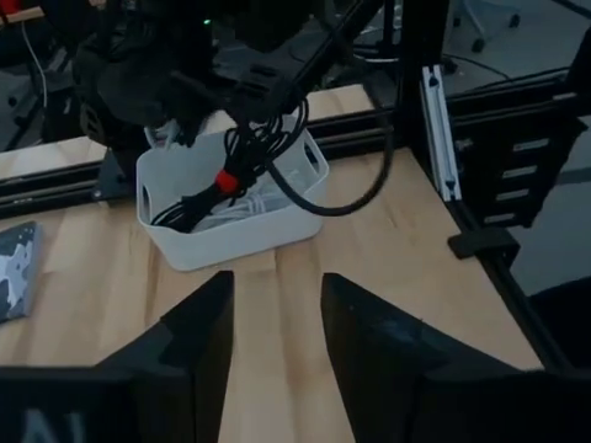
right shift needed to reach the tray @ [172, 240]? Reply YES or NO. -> NO
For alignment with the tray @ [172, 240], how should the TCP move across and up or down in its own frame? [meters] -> Shift 0.085 meters to the left and 0.094 meters down.
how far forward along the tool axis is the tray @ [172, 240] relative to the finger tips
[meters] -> About 0.269 meters, forward only.
